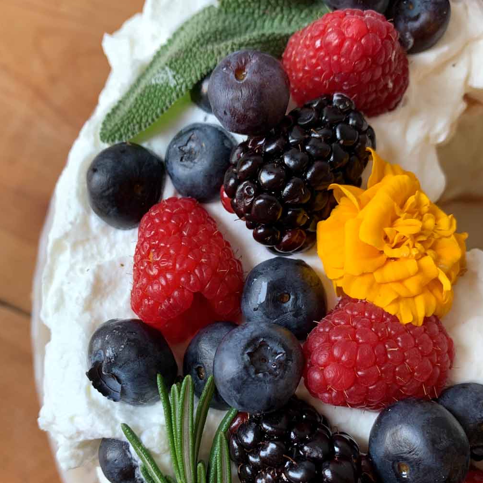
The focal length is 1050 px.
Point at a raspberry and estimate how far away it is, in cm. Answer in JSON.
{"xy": [374, 358], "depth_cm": 15.7}
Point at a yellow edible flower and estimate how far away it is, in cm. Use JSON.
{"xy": [392, 245], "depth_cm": 16.0}
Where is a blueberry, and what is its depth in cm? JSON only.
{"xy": [419, 450], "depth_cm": 15.4}
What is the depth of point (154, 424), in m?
0.172
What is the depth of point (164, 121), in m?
0.180
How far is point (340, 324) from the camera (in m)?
0.160
